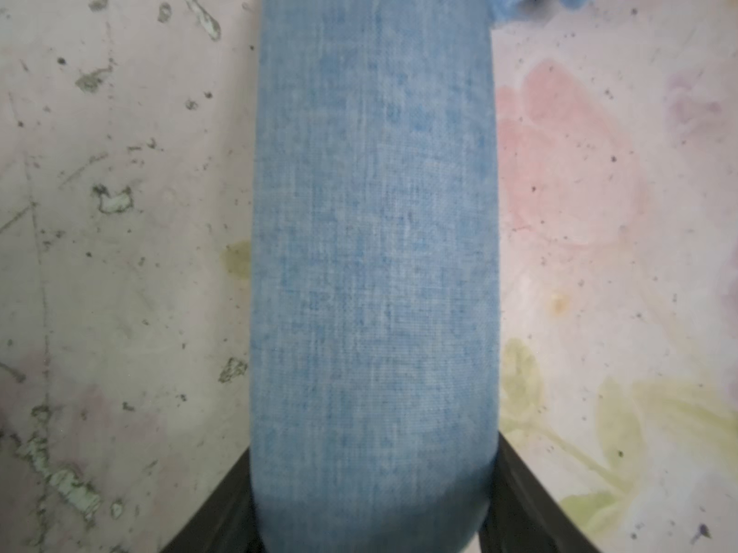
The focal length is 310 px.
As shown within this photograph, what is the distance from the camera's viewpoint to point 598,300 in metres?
0.11

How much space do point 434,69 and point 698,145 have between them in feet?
0.38

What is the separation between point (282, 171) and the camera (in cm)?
7.0

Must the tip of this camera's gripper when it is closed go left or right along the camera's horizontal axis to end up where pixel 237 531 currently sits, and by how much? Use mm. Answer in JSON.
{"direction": "left", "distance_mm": 31}

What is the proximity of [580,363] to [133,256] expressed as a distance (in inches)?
6.08

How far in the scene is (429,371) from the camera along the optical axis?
7.0 cm

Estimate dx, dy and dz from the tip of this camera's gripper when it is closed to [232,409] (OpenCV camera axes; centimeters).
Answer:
(-4.6, -0.8, 0.6)

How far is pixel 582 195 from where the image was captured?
0.11 m

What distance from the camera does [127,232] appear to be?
0.334ft

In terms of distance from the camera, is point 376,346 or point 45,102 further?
point 45,102

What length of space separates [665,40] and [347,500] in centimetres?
17.8

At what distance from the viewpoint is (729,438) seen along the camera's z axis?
0.11m

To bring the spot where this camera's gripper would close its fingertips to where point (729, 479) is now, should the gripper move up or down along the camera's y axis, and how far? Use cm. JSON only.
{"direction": "down", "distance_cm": 2.0}

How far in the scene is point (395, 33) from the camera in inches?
2.79

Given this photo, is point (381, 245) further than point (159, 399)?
No

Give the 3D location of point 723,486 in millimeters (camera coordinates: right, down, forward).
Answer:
(128, 71, 110)

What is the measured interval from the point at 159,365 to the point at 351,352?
73 mm

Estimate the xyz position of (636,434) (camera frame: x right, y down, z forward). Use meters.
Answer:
(0.095, 0.053, 0.109)

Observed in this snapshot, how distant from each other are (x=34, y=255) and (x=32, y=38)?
0.07 meters

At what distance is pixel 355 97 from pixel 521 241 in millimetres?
74

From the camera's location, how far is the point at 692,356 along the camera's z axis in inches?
4.35

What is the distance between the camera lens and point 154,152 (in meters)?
0.10

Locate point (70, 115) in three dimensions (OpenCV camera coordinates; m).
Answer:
(-0.097, -0.049, 0.101)

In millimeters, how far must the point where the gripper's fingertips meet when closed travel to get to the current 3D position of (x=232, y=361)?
52

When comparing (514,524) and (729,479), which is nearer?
(514,524)
